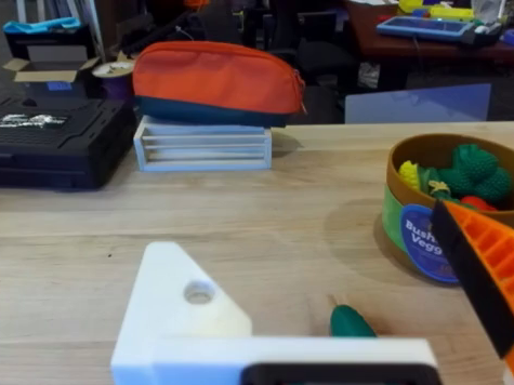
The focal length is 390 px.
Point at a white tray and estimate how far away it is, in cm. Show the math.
Location: (203, 143)
Endpoints: (134, 142), (271, 153)
Size in pixels = √((271 - 134)² + (153 - 142)²) = 137 px
Real size ≈ 18.2 cm
Depth = focal length × real size / size in pixels = 390 × 18.2 / 137 = 51.8 cm
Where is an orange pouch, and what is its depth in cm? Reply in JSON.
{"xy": [214, 78], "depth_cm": 51.5}
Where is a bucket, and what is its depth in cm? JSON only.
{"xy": [414, 231], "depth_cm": 35.6}
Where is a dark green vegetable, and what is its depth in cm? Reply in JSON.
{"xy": [352, 320], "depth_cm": 31.5}
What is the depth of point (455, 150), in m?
0.412
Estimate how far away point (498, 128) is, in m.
0.641
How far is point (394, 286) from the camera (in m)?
0.377
